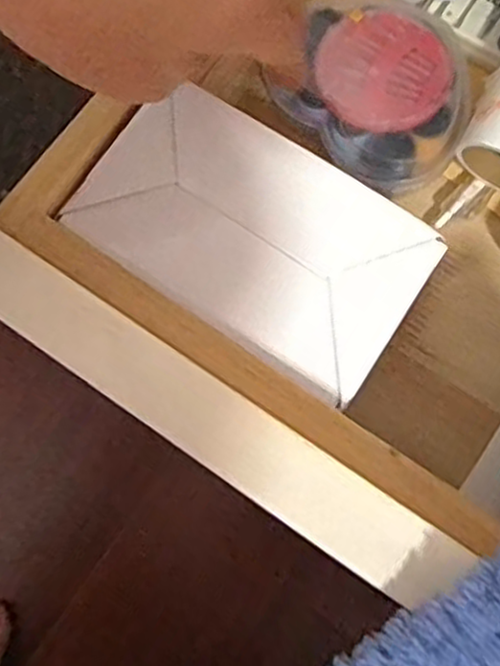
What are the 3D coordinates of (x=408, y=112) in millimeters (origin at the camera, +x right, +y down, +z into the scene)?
(73, -100, 318)

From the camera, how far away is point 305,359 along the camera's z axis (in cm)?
25.5

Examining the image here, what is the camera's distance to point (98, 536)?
2.144 ft

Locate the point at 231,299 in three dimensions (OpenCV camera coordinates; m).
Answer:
(-0.006, -0.013, 0.259)

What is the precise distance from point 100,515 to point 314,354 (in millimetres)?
447

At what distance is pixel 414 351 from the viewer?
336 mm

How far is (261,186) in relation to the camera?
0.846 feet

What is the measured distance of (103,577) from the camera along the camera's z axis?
0.649 m

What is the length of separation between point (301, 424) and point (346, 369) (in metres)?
0.025

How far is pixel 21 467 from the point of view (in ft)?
2.207

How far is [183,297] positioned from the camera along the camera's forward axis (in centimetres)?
26.1

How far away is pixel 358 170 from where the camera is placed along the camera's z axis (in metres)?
0.335

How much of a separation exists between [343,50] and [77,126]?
13.6 centimetres

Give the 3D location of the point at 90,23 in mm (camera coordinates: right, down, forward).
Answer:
(-39, -75, 170)

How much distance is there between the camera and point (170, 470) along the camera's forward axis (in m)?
0.659
